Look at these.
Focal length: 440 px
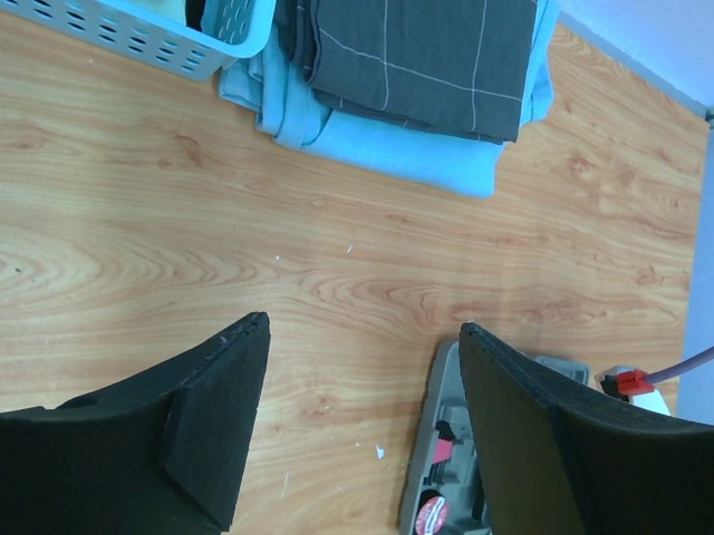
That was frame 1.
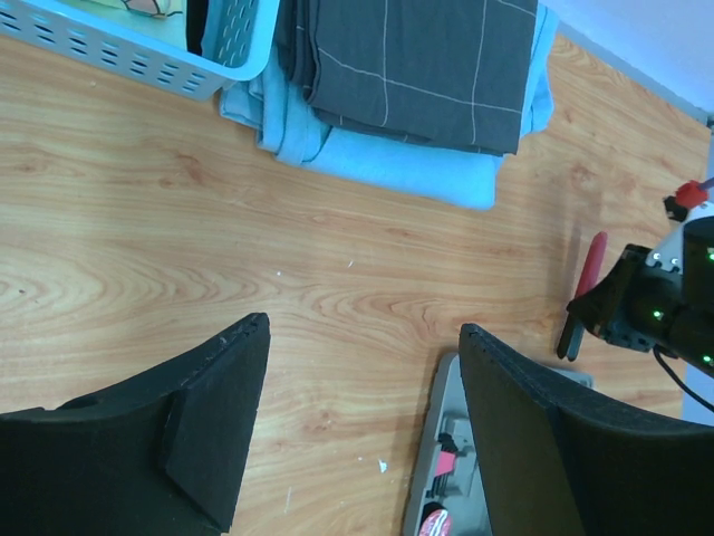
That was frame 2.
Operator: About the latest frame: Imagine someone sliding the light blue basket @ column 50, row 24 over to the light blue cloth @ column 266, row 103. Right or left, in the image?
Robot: right
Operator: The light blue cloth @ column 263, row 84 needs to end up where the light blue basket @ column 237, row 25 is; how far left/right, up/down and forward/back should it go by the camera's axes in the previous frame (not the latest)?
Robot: 0.01 m to the left / 0.02 m up / 0.04 m back
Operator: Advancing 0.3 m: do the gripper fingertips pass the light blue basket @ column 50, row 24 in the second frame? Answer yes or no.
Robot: yes
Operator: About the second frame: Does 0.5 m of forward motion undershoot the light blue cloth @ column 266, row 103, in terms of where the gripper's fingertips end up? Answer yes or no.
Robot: no
